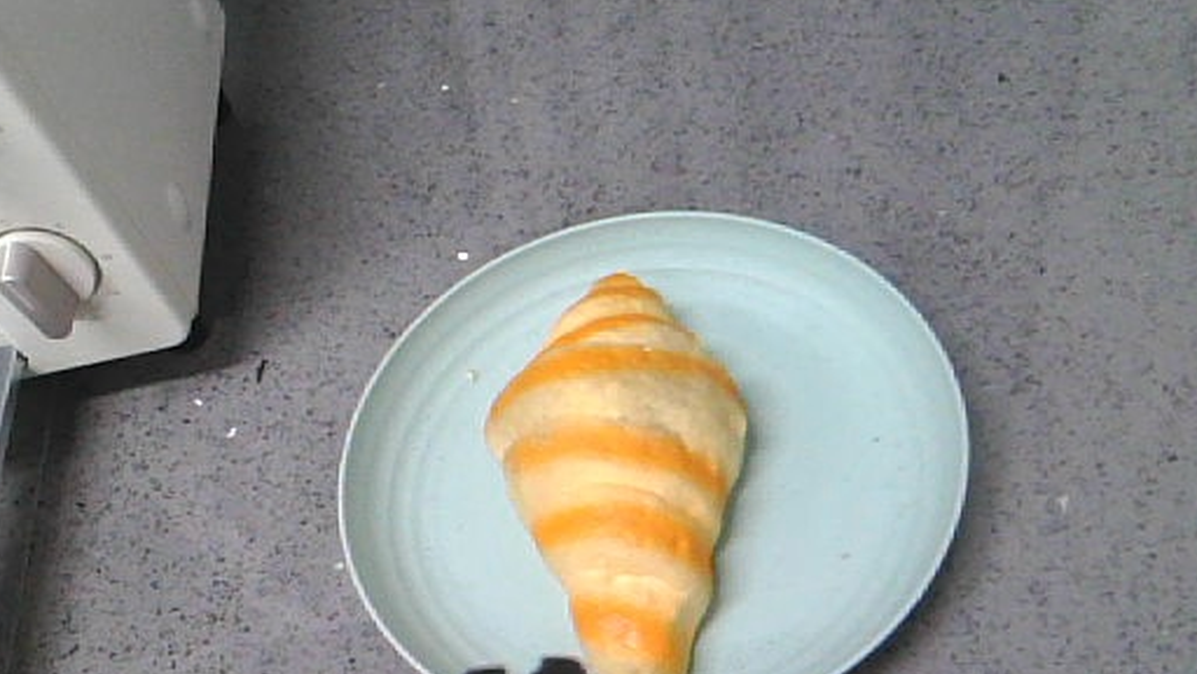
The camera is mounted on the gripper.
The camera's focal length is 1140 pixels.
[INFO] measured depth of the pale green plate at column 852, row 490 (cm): 36.4
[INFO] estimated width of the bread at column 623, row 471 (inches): 3.0
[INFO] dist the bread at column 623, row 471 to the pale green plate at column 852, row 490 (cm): 7.9
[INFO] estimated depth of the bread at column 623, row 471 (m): 0.339
